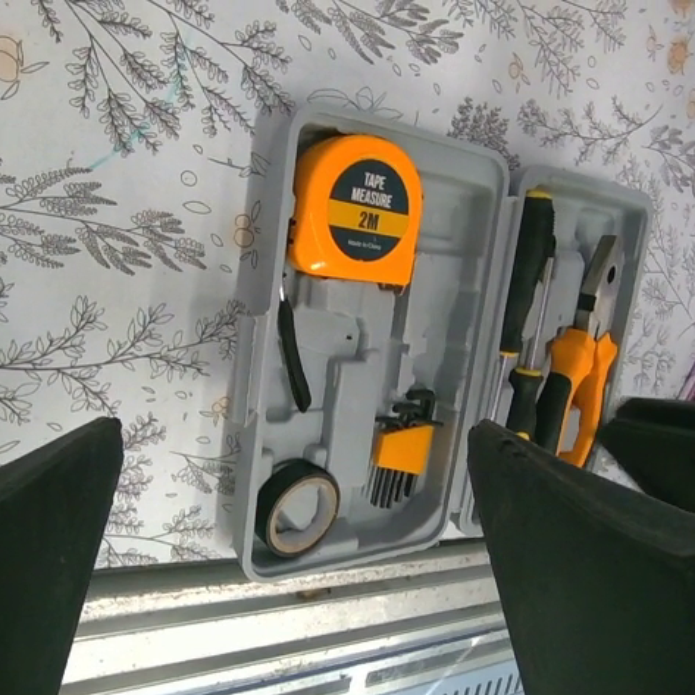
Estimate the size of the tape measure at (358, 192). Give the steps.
True span ≈ 5.6 cm
Endpoints: (348, 278), (365, 135)
Span in the image = √((365 - 348)² + (278 - 135)²) = 144 px
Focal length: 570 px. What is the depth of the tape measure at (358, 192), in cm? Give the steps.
Depth = focal length × true span / span in the image = 570 × 5.6 / 144 = 22.2 cm
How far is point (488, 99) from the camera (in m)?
0.283
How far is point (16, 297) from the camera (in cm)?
19.8
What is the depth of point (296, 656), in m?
0.303
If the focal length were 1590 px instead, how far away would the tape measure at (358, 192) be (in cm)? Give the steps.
Depth = focal length × true span / span in the image = 1590 × 5.6 / 144 = 61.8 cm
